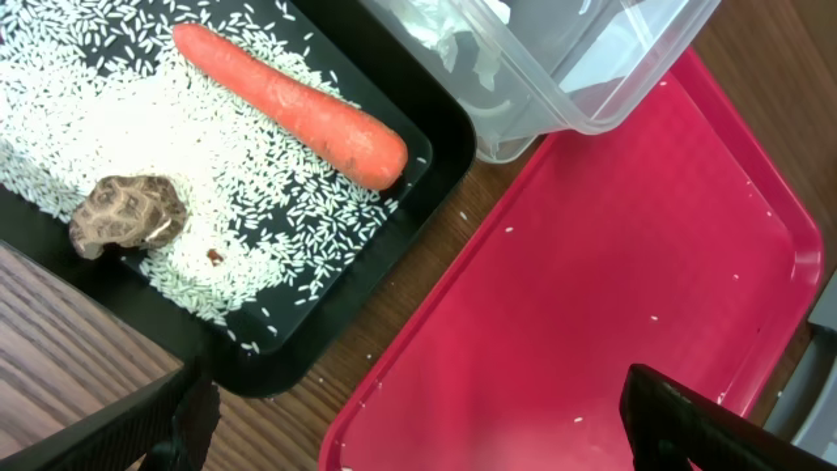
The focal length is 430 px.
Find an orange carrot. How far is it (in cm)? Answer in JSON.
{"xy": [344, 135], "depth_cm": 21.8}
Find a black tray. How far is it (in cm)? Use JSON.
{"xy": [385, 80], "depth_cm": 24.7}
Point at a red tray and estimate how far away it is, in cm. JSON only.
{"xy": [651, 267], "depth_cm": 33.4}
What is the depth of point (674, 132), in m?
0.337
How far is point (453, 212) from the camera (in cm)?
27.9
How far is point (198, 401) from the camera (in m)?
0.088
